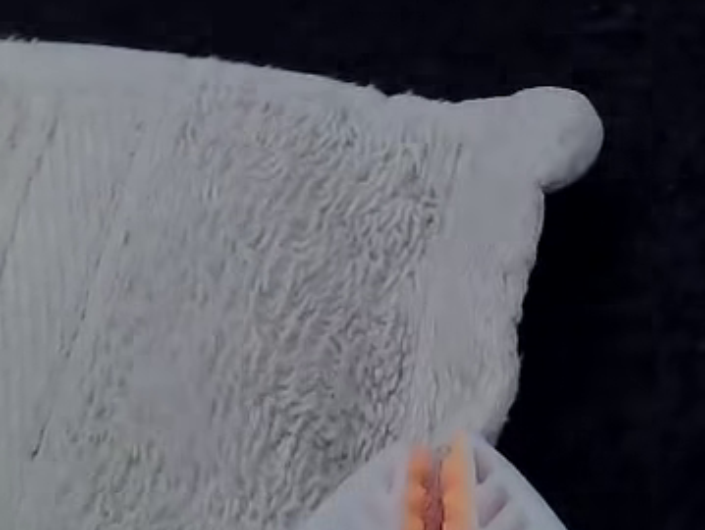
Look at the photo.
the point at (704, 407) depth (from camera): 110 millimetres
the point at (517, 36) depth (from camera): 134 millimetres
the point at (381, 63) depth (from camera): 139 millimetres
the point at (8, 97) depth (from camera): 160 millimetres
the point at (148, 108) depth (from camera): 149 millimetres
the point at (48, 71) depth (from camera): 159 millimetres
